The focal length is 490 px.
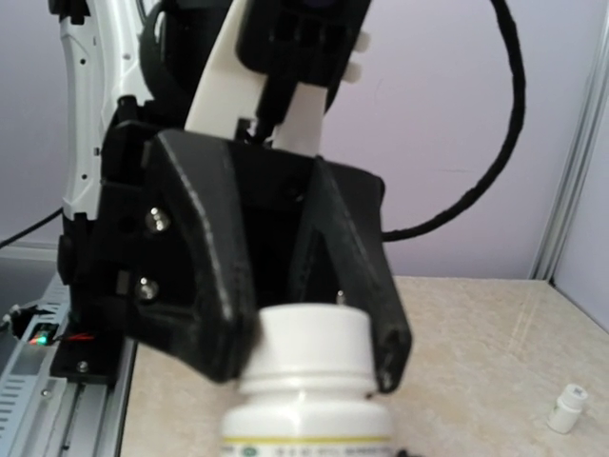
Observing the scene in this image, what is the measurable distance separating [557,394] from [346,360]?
1.887ft

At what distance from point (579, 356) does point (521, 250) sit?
312 millimetres

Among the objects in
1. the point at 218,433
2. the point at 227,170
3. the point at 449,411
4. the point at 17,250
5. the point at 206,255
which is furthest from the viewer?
the point at 17,250

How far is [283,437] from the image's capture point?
7.7 centimetres

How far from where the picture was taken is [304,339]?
0.274 feet

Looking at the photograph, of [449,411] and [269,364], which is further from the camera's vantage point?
[449,411]

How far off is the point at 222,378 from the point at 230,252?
0.03 m

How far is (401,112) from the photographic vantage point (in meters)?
0.74

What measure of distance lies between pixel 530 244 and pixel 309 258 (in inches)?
34.45

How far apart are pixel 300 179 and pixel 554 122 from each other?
31.93 inches

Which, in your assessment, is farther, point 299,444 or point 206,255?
point 206,255

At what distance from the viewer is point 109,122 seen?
293mm

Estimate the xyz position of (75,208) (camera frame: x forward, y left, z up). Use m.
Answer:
(0.433, 0.211, 0.019)

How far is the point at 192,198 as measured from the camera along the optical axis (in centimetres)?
11.1

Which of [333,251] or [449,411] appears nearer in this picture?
[333,251]

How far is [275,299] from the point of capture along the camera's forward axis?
16.4cm

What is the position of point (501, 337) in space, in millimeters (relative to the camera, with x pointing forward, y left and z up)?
(650, -287, -154)

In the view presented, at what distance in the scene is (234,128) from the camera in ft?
0.56

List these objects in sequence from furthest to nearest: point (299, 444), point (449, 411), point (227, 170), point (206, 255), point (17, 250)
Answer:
1. point (17, 250)
2. point (449, 411)
3. point (227, 170)
4. point (206, 255)
5. point (299, 444)

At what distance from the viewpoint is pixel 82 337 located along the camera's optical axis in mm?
497

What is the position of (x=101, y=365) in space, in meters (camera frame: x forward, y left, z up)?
(0.464, 0.202, -0.139)

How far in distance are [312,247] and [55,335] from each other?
0.47m

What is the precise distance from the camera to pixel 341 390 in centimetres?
8.2
